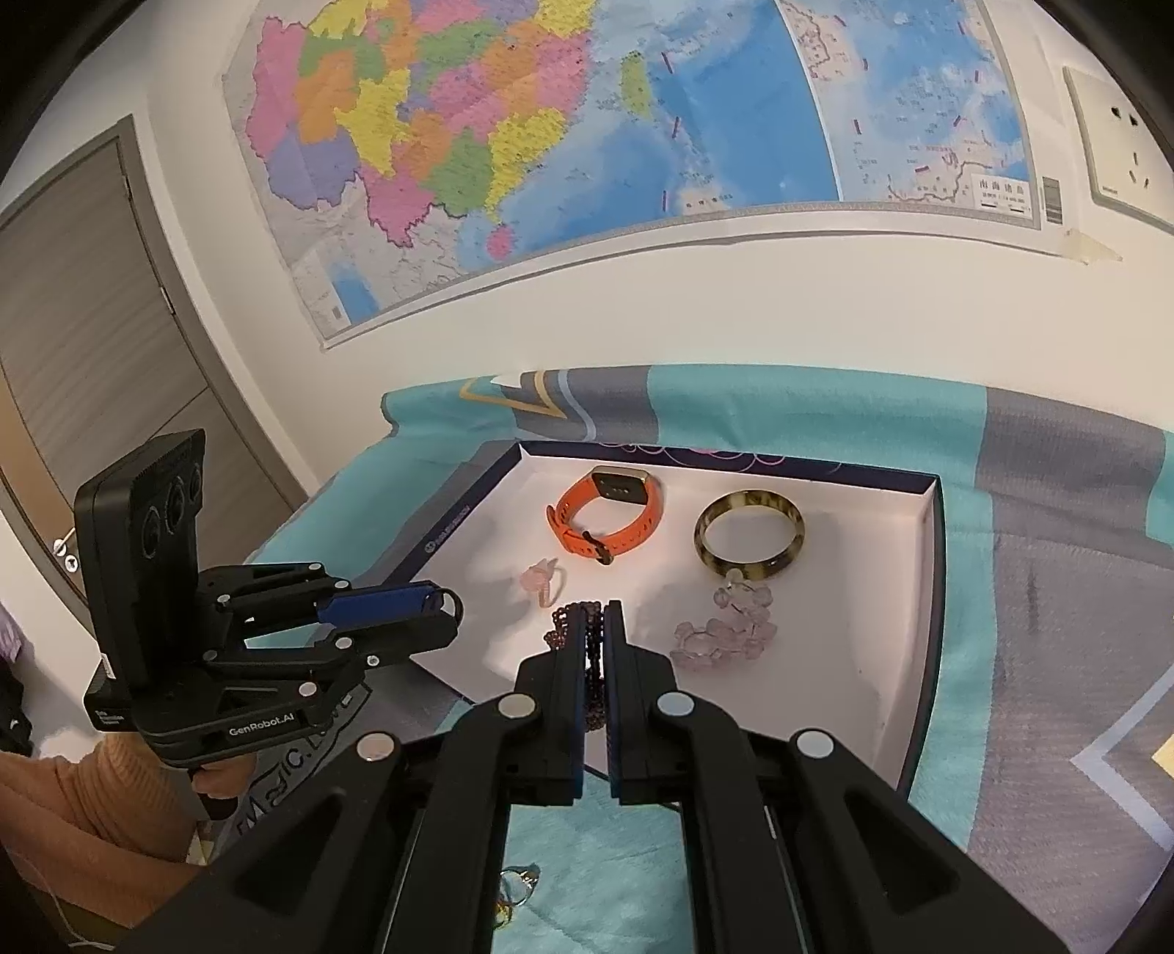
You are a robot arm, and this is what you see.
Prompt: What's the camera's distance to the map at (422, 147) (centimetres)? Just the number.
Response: 29.5

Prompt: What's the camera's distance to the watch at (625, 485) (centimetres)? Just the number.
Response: 28.5

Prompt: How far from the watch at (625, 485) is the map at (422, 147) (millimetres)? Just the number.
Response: 367

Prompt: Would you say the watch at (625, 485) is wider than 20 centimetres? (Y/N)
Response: N

